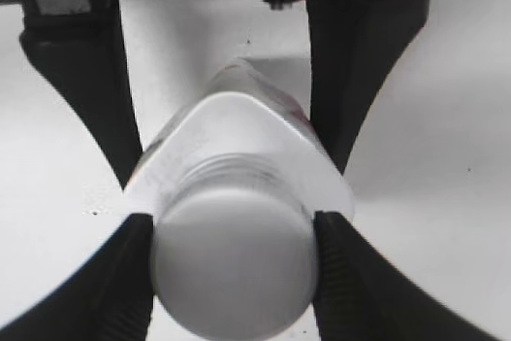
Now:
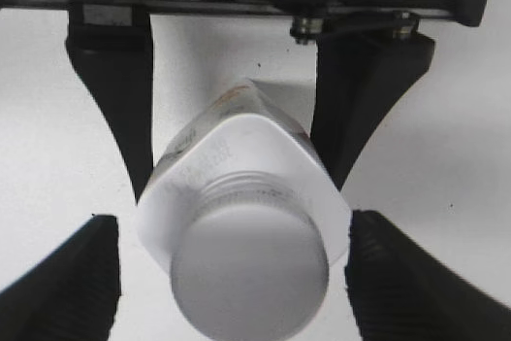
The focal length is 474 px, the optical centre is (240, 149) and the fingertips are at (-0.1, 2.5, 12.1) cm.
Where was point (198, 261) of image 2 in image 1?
[175, 255]
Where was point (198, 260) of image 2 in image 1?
[175, 254]
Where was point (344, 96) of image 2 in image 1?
[339, 64]
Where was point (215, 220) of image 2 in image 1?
[190, 210]
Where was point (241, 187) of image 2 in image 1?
[218, 171]
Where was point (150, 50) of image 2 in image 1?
[118, 35]
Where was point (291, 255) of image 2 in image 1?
[275, 242]
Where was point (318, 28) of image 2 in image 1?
out of view
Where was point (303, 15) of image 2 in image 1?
out of view
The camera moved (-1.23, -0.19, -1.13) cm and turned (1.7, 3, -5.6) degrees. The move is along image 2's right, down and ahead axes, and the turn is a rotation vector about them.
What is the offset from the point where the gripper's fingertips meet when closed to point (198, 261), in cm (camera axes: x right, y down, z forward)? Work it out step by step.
Match in image 1: (175, 255)
Lens distortion: small
Without the rotation = (175, 255) rotated by (-1.7, -3, 5.6) degrees = (138, 263)
Shift in x = 138 - 198 = -60 px
Pixels from centre = 138 - 240 = -102 px
Depth = (focal length * move right - pixels from centre * move ahead) / shift = (474 * (-1.23) - (-102) * (-1.13)) / (-60) = (-583.02 - 115.26) / (-60) = -698.28 / (-60) = 11.6 cm
Right of the camera = (x - centre x) * depth / focal length = (198 - 240) * 11.6 / 474 = -1.0 cm
Down from the camera = (y - centre y) * depth / focal length = (261 - 149) * 11.6 / 474 = 2.7 cm
From the fingertips = (right, down, depth) - fingertips = (-1.0, 2.7, 11.6) - (-0.1, 2.5, 12.1) = (-0.9, 0.2, -0.5) cm
Between the fingers? yes
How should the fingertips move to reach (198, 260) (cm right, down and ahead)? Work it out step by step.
Match in image 1: (175, 254)
Lens distortion: small
Without the rotation = (175, 254) rotated by (-1.7, -3, 5.6) degrees = (138, 262)
Shift in x = 138 - 198 = -60 px
Pixels from centre = 138 - 240 = -102 px
Depth = (focal length * move right - pixels from centre * move ahead) / shift = (474 * (-1.23) - (-102) * (-1.13)) / (-60) = (-583.02 - 115.26) / (-60) = -698.28 / (-60) = 11.6 cm
Right of the camera = (x - centre x) * depth / focal length = (198 - 240) * 11.6 / 474 = -1.0 cm
Down from the camera = (y - centre y) * depth / focal length = (260 - 149) * 11.6 / 474 = 2.7 cm
From the fingertips = (right, down, depth) - fingertips = (-1.0, 2.7, 11.6) - (-0.1, 2.5, 12.1) = (-0.9, 0.2, -0.5) cm
Between the fingers? yes
